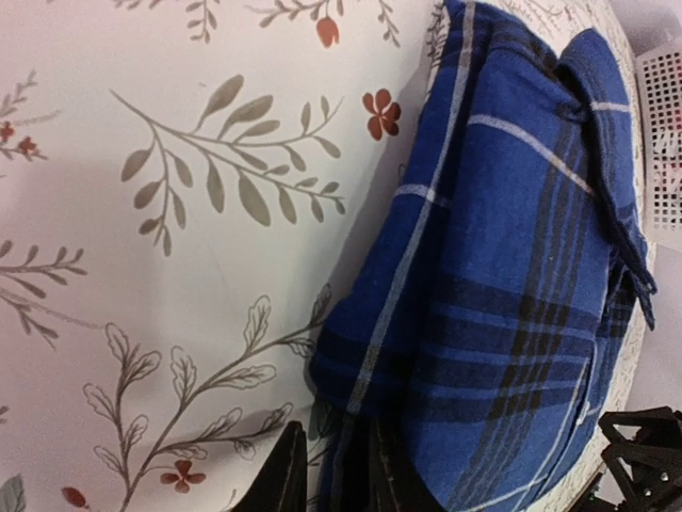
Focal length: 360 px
**Question:** nearer the camera? the spot at <171, 48> or the spot at <530, 116>
**Answer:** the spot at <171, 48>

**Question:** For this image, determine the depth of the spot at <555, 62>. Give it in centimeters. Round it. Spell it out.
**Answer:** ten centimetres

**Question:** Give me the depth of the spot at <82, 420>. Give it in centimeters. Round it. Spell it out.
**Answer:** seven centimetres

